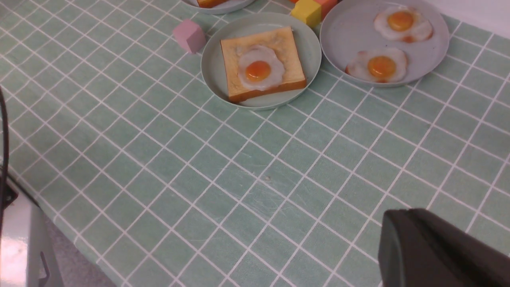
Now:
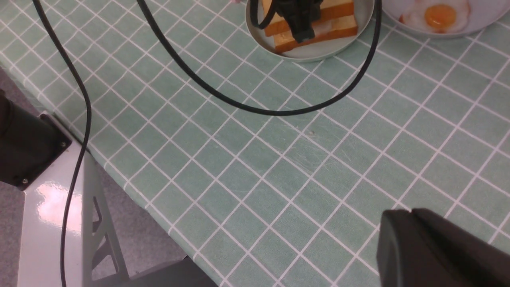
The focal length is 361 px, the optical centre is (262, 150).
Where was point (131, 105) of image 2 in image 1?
[84, 155]
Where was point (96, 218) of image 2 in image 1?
[43, 275]
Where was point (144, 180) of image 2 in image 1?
[96, 233]
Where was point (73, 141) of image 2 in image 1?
[20, 194]
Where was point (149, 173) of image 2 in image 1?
[101, 225]
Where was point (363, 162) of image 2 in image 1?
[318, 205]
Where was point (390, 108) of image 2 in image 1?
[341, 153]
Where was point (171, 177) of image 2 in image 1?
[124, 229]
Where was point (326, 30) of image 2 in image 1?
[277, 83]
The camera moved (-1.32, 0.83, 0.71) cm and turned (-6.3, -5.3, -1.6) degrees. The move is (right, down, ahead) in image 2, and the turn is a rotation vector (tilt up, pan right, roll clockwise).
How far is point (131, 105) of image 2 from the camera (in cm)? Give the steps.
In image 1: (84, 155)
Lens distortion: small
Without the rotation = (84, 155) rotated by (6.3, 5.3, 1.6) degrees = (124, 111)
Disparity in x = 124 − 131 = -7 px, too small to triangulate
Depth ≈ 55.9 cm
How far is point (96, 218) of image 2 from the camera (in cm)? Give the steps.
In image 1: (43, 275)
Lens distortion: small
Without the rotation = (43, 275) rotated by (6.3, 5.3, 1.6) degrees = (89, 222)
Disparity in x = 89 − 96 = -7 px, too small to triangulate
Depth ≈ 57.2 cm
